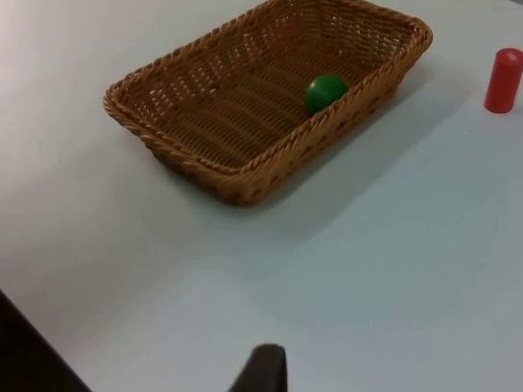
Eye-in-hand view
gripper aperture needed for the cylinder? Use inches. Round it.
1
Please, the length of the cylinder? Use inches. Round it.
3
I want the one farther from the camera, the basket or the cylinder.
cylinder
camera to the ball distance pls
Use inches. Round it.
22
